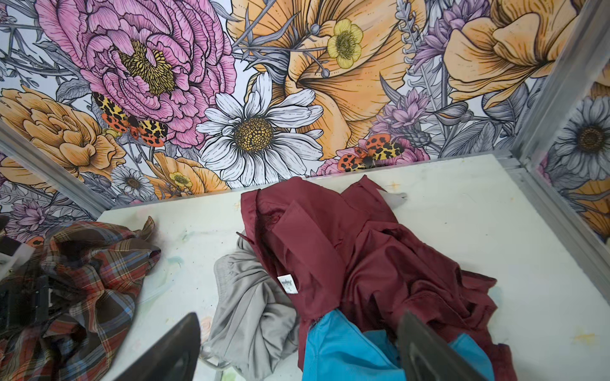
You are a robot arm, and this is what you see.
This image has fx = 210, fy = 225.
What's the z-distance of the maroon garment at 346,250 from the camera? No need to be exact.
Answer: Approx. 29 centimeters
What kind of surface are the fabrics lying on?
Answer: A pale, off-white flat surface
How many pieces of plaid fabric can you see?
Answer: I can see one piece of plaid fabric.
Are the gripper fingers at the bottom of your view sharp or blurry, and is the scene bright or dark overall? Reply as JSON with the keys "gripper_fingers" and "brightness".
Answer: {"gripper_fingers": "blurry", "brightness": "bright"}
